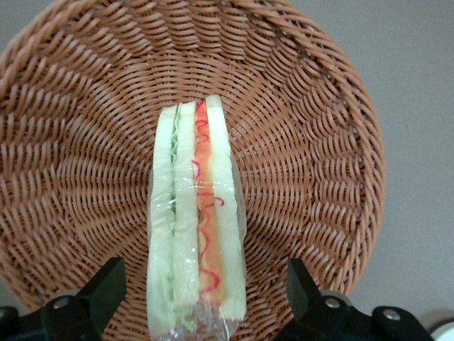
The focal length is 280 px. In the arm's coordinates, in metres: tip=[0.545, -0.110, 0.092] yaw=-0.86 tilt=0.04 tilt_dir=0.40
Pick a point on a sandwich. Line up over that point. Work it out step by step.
Sandwich: at (195, 214)
Spot straight below the gripper: (208, 262)
Offset right in the picture ≈ -0.005 m
Offset up in the picture ≈ 0.032 m
Picture right, in the arm's axes = (cos(yaw), sin(yaw)) = (cos(-0.86), sin(-0.86)) = (0.652, -0.758)
Picture up, in the arm's axes = (-sin(yaw), cos(yaw)) = (0.758, 0.652)
Move = offset right · picture right + offset up · picture up = -0.005 · (0.652, -0.758) + 0.032 · (0.758, 0.652) = (0.021, 0.025) m
New position = tip + move = (0.545, -0.110) + (0.021, 0.025) = (0.566, -0.085) m
Length of the move = √(0.021² + 0.025²) = 0.033 m
Lined up already (within 0.02 m)? 0.033 ≥ 0.02, so no
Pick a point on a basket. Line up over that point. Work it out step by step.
Basket: at (86, 142)
Spot straight below the gripper: (208, 262)
Offset right in the picture ≈ -0.105 m
Offset up in the picture ≈ 0.072 m
Picture right, in the arm's axes = (cos(yaw), sin(yaw)) = (cos(-0.86), sin(-0.86)) = (0.652, -0.758)
Picture up, in the arm's axes = (-sin(yaw), cos(yaw)) = (0.758, 0.652)
Move = offset right · picture right + offset up · picture up = -0.105 · (0.652, -0.758) + 0.072 · (0.758, 0.652) = (-0.014, 0.127) m
New position = tip + move = (0.545, -0.110) + (-0.014, 0.127) = (0.531, 0.017) m
Length of the move = √((-0.014)² + 0.127²) = 0.128 m
Lined up already (within 0.02 m)? 0.128 ≥ 0.02, so no
